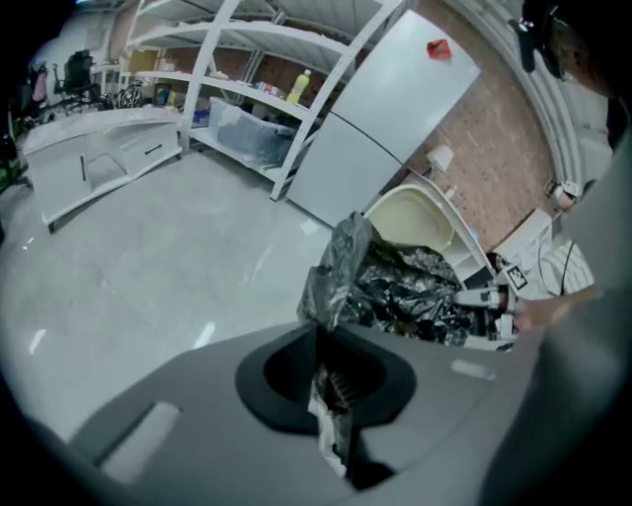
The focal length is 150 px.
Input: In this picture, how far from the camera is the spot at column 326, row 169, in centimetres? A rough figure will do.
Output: 87
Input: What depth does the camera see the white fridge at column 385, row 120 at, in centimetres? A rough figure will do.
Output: 61
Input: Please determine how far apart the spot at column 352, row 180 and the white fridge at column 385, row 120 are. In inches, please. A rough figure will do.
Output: 16
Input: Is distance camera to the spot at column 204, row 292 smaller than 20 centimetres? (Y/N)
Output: N.
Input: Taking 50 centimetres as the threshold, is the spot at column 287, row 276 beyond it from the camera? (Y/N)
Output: Y.
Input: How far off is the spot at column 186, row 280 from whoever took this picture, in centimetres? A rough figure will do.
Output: 49
